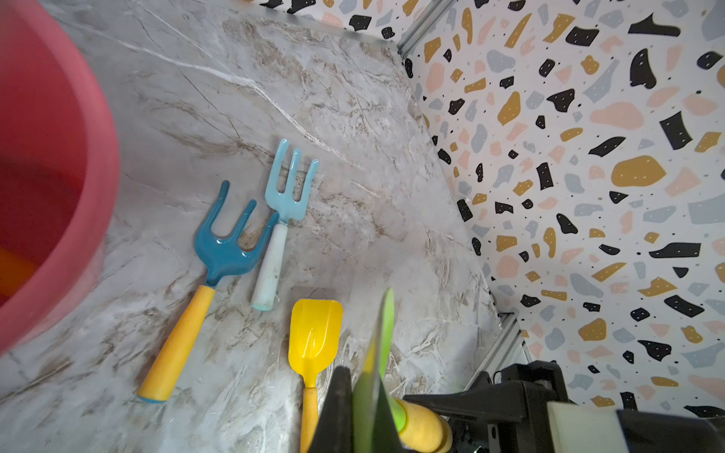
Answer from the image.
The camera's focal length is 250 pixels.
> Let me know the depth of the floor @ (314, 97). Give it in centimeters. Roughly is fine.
44cm.
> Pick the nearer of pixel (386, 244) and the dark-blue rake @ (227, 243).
The dark-blue rake @ (227, 243), I think.
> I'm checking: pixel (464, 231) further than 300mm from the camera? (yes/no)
yes
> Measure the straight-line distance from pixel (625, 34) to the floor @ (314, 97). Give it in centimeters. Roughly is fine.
Just about 53cm.
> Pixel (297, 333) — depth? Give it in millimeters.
Roughly 317mm from the viewpoint.
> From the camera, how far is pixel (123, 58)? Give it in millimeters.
285mm or so.
